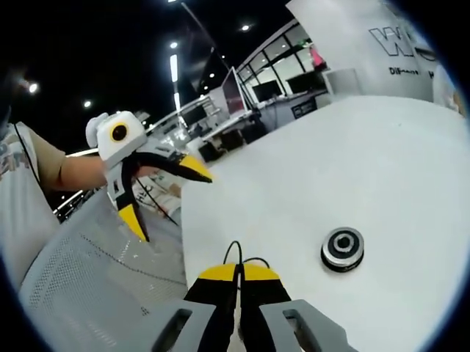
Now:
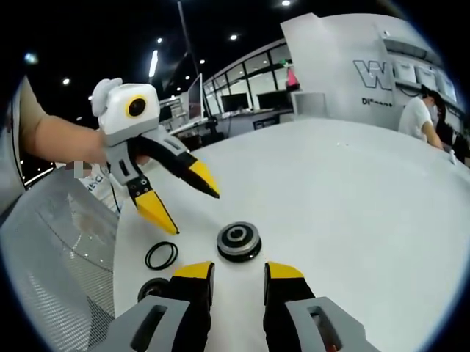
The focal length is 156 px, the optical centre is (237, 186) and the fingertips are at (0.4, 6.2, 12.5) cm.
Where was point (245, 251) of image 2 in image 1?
[351, 262]
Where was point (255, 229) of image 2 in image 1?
[360, 237]
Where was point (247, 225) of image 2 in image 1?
[353, 232]
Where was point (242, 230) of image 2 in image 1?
[349, 238]
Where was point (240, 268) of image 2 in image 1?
[342, 277]
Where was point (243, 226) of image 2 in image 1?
[349, 234]
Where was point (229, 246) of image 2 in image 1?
[335, 255]
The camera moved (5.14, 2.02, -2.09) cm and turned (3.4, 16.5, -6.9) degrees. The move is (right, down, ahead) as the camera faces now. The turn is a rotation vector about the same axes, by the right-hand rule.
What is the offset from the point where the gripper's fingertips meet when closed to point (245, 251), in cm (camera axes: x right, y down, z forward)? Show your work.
In image 1: (351, 262)
Lens distortion: too large to triangulate
Depth ≈ 13.2 cm
Right of the camera ≈ 0.8 cm
Down from the camera ≈ 5.9 cm
Offset = (right, down, depth) - fingertips = (0.8, 5.9, 13.2) - (0.4, 6.2, 12.5) = (0.4, -0.3, 0.7) cm
Would closing now pinch that exact spot? maybe
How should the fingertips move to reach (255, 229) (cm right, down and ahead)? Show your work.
In image 1: (360, 237)
Lens distortion: too large to triangulate
Depth ≈ 15.0 cm
Right of the camera ≈ 1.8 cm
Down from the camera ≈ 4.3 cm
Offset = (right, down, depth) - fingertips = (1.8, 4.3, 15.0) - (0.4, 6.2, 12.5) = (1.4, -1.9, 2.5) cm
Would closing now pinch that exact spot? no
